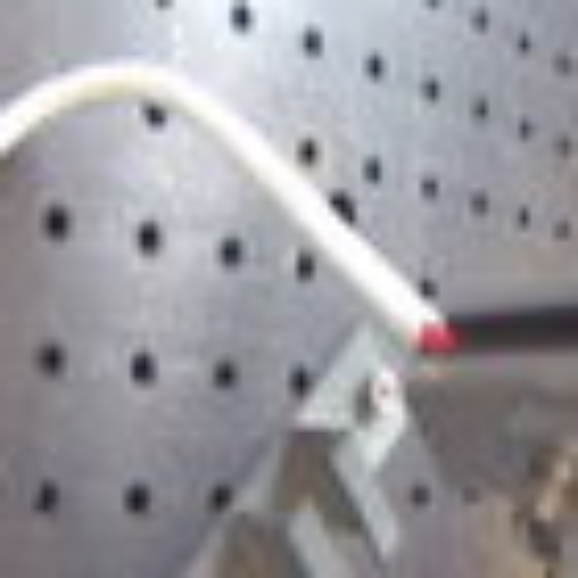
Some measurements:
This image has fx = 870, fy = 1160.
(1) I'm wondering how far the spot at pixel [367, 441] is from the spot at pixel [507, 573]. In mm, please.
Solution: 85 millimetres.
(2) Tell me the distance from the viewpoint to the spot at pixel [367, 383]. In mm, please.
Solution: 254 millimetres.
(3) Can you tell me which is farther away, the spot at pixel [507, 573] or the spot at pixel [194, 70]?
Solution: The spot at pixel [507, 573].
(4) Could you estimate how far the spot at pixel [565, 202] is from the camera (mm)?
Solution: 327 millimetres.
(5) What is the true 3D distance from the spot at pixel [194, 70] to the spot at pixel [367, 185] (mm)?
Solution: 64 millimetres.
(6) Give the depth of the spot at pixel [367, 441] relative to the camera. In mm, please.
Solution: 254 millimetres.
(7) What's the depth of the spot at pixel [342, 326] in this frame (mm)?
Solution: 256 millimetres.
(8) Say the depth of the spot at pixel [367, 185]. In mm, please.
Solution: 264 millimetres.
